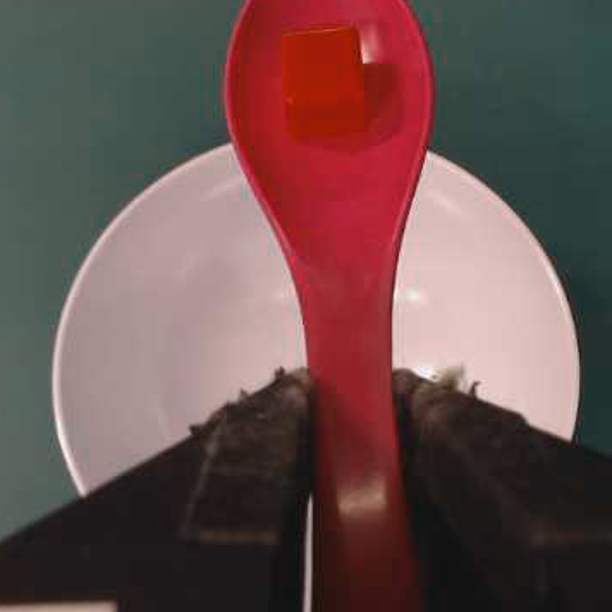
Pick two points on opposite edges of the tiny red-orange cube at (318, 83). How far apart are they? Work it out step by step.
Physical size: about 1.2 cm
Edge pixels: (283, 86), (365, 80)
Apparent size = sqrt((365 - 283)^2 + (86 - 80)^2) = 82 px
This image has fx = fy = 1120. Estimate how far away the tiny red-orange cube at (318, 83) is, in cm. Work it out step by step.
Depth = focal length * physical size / apparent size = 1120 * 1.2 / 82 = 16.4 cm
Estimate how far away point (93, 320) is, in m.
0.340
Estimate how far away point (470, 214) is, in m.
0.342
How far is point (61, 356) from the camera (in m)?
0.327
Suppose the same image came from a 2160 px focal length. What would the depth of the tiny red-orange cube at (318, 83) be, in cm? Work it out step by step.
Depth = focal length * physical size / apparent size = 2160 * 1.2 / 82 = 31.6 cm
